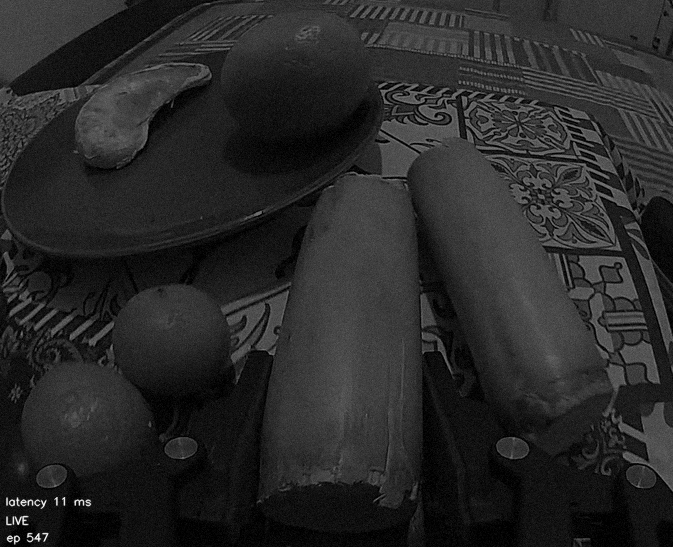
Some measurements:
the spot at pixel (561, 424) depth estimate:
89 mm
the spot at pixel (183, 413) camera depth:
118 mm
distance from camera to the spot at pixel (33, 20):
1083 mm
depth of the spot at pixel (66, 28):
1256 mm
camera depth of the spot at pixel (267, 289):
153 mm
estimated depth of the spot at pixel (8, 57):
1031 mm
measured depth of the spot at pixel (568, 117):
236 mm
